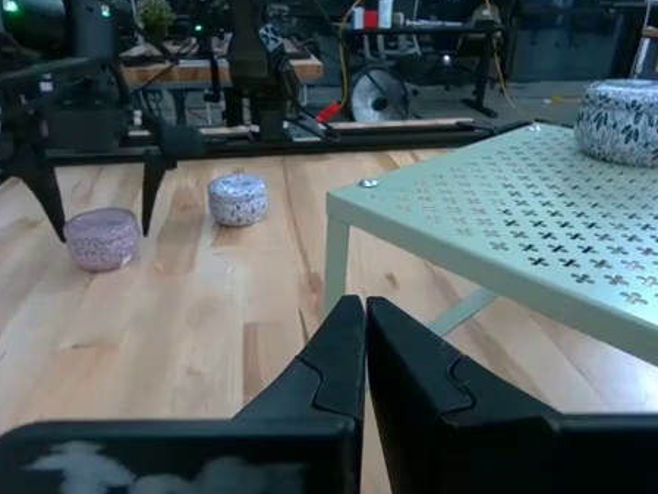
Which lies at the greater depth: the spot at pixel (424,78) or the spot at pixel (220,169)? Answer in a sentence. Depth comparison of the spot at pixel (424,78) and the spot at pixel (220,169): the farther is the spot at pixel (424,78).
How far away from the viewer does the spot at pixel (548,277) sit? Answer in a sentence. From the look of it, the spot at pixel (548,277) is 6.5 in from the camera.
Straight-line distance, the spot at pixel (223,268) to the spot at pixel (267,208)? Answer in a sentence. Between the spot at pixel (223,268) and the spot at pixel (267,208), the distance is 5.3 in.
